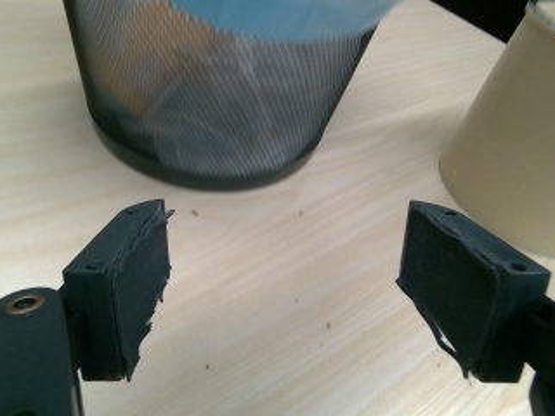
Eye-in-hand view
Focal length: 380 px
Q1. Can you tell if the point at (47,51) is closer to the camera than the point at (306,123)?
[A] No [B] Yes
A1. A

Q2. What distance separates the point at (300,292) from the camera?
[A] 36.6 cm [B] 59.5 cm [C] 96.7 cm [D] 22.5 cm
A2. D

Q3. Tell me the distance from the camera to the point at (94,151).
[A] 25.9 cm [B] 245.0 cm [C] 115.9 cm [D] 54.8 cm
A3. A

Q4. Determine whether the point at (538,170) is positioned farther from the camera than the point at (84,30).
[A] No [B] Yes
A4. B

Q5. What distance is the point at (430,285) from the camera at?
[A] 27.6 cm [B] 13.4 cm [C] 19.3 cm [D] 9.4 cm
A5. D

